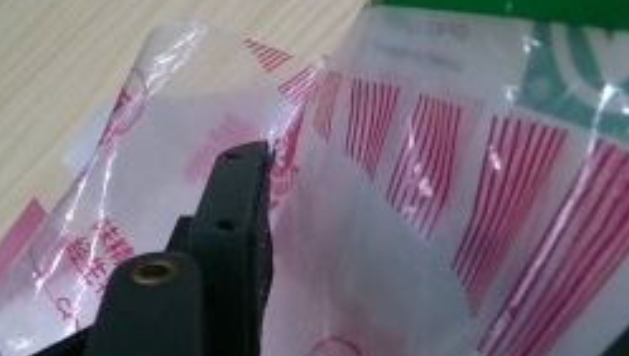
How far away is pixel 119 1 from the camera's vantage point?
0.237 metres

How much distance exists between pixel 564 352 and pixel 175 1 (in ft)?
0.662

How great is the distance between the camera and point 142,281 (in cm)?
6.5

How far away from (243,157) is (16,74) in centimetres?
20.7

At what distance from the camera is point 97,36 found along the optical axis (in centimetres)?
23.3

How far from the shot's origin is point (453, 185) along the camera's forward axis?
67 mm

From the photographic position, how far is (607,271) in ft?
0.172

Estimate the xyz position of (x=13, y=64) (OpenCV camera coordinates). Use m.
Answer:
(-0.142, -0.053, 0.256)

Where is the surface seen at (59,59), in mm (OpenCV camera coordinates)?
(-112, -52, 239)

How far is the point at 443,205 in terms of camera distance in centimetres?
6.8

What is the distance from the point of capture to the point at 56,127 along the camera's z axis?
21.7cm

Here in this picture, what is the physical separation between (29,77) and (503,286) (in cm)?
24.5

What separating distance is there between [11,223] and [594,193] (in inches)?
8.18

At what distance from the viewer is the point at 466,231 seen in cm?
6.5

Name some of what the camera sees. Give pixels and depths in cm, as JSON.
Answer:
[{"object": "packet", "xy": [478, 190], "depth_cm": 6.4}]
